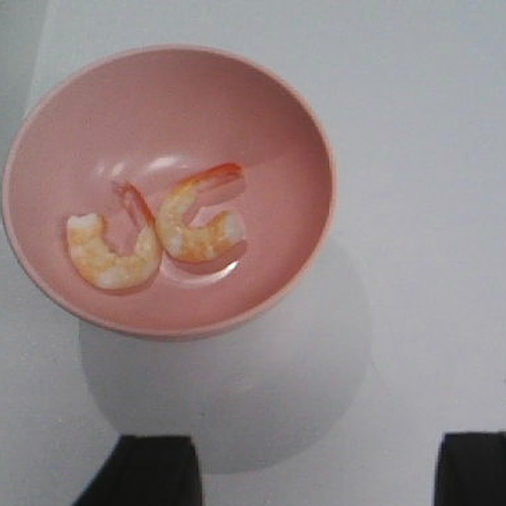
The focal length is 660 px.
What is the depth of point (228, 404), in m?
0.302
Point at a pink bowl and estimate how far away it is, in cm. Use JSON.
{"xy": [149, 117], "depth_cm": 30.8}
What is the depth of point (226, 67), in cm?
29.5
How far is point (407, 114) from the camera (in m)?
0.359
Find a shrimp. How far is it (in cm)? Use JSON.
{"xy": [110, 271], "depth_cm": 29.6}
